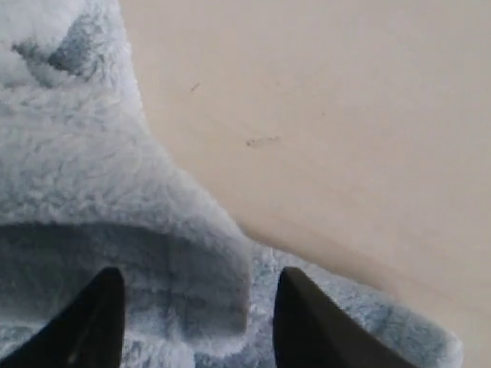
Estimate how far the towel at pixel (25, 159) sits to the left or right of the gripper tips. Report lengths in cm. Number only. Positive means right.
-3.6
